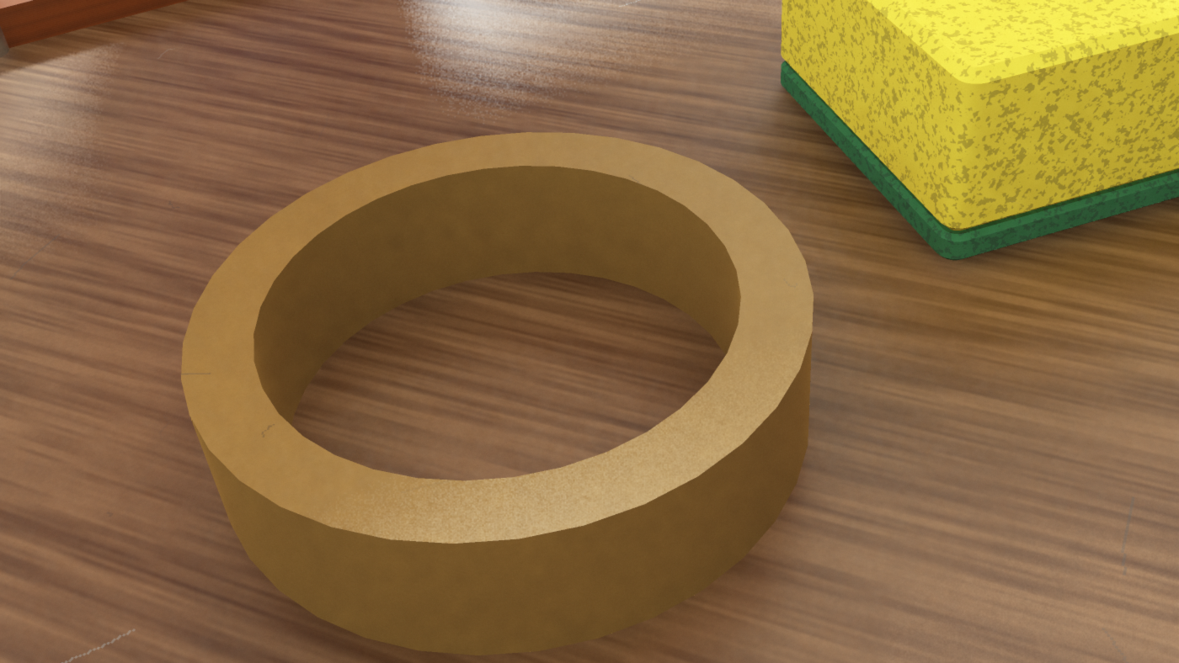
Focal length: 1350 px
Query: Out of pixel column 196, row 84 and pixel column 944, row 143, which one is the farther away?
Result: pixel column 196, row 84
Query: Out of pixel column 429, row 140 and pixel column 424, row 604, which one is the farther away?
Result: pixel column 429, row 140
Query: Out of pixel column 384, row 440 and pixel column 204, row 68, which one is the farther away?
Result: pixel column 204, row 68
